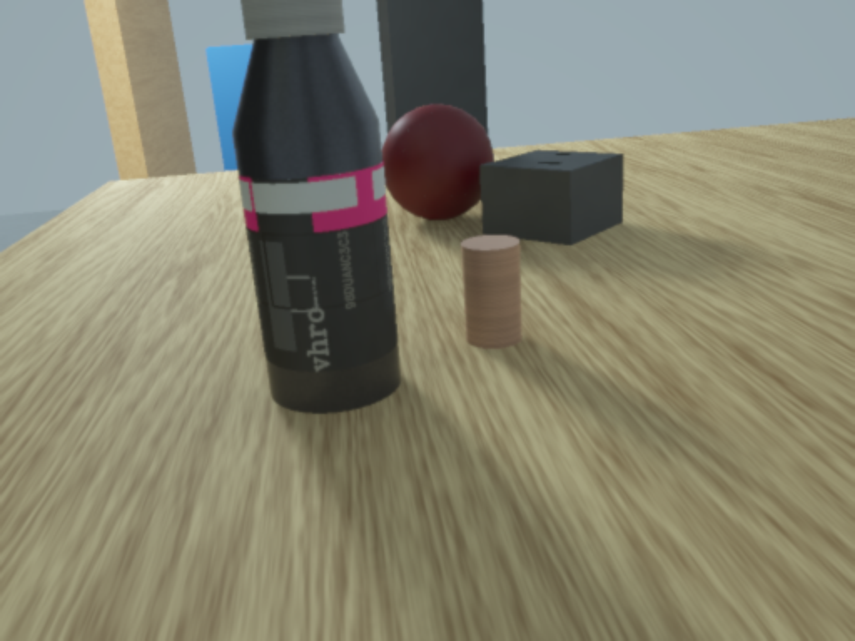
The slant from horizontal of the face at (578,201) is 90 deg.
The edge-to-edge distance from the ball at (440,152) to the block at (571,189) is 0.014 m.
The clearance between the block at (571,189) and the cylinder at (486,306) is 0.130 m.
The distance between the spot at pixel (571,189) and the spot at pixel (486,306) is 0.154 m.
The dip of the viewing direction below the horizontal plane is 20 deg.
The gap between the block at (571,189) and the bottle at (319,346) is 0.176 m.
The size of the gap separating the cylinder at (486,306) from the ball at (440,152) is 0.171 m.
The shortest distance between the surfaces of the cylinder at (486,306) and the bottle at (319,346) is 0.034 m.
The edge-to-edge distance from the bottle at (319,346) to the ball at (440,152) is 0.196 m.
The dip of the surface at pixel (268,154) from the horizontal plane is 90 deg.
